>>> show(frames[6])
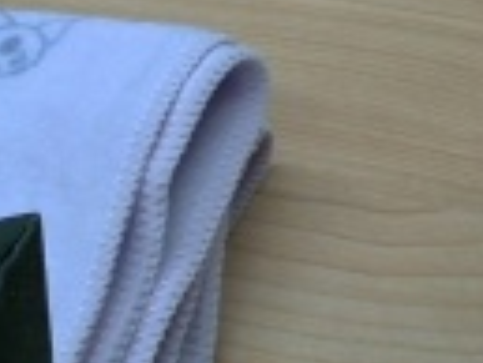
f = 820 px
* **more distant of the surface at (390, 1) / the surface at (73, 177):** surface at (390, 1)
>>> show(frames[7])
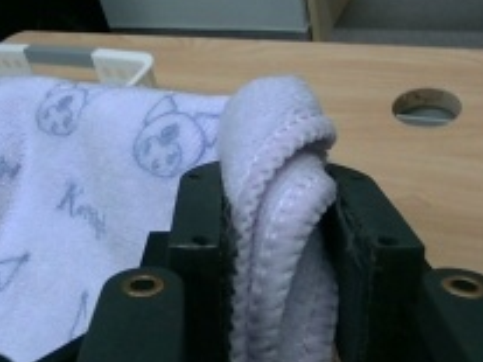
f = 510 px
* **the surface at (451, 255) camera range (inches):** 11.4
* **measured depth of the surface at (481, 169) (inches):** 13.1
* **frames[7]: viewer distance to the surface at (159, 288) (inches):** 2.7
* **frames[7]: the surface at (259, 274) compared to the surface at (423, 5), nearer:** surface at (259, 274)
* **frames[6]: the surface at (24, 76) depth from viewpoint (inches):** 7.6
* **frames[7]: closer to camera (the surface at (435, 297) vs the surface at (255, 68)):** surface at (435, 297)
